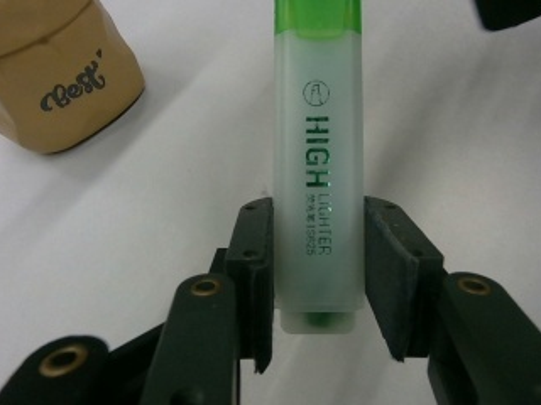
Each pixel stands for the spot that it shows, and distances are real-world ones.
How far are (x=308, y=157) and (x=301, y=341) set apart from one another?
0.09m

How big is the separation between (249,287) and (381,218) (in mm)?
33

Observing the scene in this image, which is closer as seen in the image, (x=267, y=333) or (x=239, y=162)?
(x=267, y=333)

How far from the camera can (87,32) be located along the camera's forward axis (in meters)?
0.17

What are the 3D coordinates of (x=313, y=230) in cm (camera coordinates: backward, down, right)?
(-7.9, 0.6, 0.9)

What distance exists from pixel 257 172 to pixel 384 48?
11.0 cm

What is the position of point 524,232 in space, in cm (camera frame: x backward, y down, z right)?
(-14.3, 1.2, 10.3)

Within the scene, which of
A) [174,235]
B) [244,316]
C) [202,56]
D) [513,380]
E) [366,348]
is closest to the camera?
[513,380]

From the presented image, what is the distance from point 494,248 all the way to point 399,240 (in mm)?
95

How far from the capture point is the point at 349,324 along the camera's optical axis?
0.273ft

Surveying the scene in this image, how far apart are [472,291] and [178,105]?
0.615ft

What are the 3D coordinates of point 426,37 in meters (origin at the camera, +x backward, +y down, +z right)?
(-0.209, -0.097, 0.092)

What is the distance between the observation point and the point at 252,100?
0.20 metres

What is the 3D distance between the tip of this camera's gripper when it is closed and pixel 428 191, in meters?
0.07

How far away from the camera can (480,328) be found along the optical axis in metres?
0.06

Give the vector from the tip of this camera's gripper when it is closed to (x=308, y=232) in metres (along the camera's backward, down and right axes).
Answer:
(0.033, 0.000, -0.007)

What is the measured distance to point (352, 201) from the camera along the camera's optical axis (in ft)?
0.26

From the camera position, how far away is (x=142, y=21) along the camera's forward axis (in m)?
0.27

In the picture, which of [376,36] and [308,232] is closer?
[308,232]

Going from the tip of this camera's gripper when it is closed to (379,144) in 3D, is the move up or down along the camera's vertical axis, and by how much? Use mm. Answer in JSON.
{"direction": "up", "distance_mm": 35}

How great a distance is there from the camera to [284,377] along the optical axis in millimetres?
131

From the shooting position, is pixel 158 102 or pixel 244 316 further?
pixel 158 102

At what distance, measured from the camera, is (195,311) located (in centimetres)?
6.2

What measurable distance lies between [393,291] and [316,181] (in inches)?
1.08

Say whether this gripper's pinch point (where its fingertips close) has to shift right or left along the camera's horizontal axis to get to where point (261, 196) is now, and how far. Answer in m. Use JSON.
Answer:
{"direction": "left", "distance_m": 0.020}

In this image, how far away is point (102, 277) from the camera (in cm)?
16.4

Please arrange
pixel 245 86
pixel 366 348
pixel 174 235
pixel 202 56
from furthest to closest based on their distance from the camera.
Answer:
pixel 202 56
pixel 245 86
pixel 174 235
pixel 366 348
